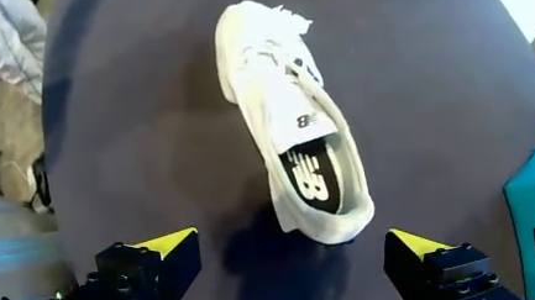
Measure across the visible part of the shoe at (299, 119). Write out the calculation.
Real size ≈ 7.4 cm
Edges: (253, 136), (336, 106)
Size in pixels = sqrt((336 - 253)^2 + (136 - 106)^2) = 88 px
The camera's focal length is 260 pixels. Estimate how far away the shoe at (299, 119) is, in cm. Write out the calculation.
Depth = focal length * real size / size in pixels = 260 * 7.4 / 88 = 21.9 cm
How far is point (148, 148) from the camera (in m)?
0.288
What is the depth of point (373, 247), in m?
0.279
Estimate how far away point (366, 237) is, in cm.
28.2
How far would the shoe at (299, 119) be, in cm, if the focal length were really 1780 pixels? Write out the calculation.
Depth = focal length * real size / size in pixels = 1780 * 7.4 / 88 = 149.7 cm
